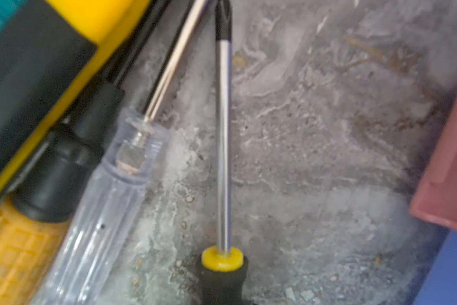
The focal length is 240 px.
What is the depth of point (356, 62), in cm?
7.8
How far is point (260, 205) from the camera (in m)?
0.089
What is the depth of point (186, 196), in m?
0.087
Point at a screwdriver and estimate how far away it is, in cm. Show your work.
Location: (114, 193)
Endpoints: (112, 141), (154, 160)
Size in the image = √((154 - 112)² + (160 - 141)²) = 46 px
True size ≈ 1.4 cm
Distance = focal length · true size / size in the image = 240 · 1.4 / 46 = 7.3 cm
